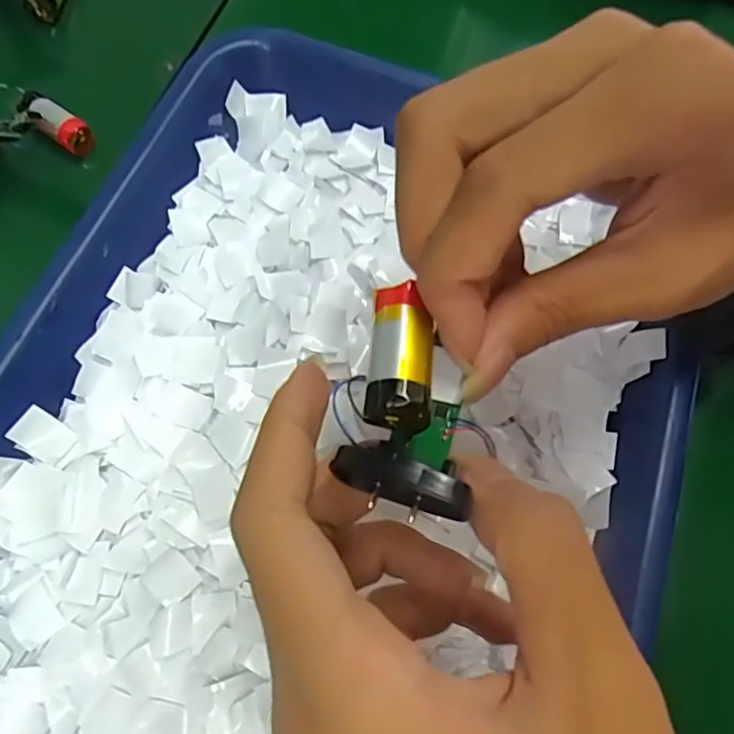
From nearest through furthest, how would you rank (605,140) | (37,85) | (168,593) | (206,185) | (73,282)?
(605,140)
(168,593)
(73,282)
(206,185)
(37,85)

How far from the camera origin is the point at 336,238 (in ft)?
0.85

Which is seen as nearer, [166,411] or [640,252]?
[640,252]

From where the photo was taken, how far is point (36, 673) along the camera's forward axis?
0.20 m

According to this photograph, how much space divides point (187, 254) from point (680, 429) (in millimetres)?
211

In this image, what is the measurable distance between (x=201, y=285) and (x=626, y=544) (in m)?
0.20

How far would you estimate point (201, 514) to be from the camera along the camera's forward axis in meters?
0.22

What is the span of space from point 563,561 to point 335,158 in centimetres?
22.0

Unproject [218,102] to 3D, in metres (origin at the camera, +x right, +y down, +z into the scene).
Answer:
(-0.071, -0.126, 0.277)

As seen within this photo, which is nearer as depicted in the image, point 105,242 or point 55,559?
point 55,559

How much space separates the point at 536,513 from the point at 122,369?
0.595 feet

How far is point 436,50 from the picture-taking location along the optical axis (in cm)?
46.4

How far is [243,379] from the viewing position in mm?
232

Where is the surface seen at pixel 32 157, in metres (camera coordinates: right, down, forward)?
(-0.172, -0.107, 0.298)

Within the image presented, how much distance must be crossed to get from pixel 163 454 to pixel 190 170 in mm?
132

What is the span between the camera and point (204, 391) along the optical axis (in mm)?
234

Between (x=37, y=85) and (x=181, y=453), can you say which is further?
(x=37, y=85)

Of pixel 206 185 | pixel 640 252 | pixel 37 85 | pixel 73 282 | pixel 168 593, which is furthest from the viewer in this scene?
pixel 37 85

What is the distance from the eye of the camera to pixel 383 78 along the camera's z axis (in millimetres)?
276

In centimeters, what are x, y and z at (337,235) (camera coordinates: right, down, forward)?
(-1.3, -5.8, 25.8)

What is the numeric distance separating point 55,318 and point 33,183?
0.12 m

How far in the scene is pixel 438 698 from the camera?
0.320 ft

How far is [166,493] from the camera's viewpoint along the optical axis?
0.22 metres
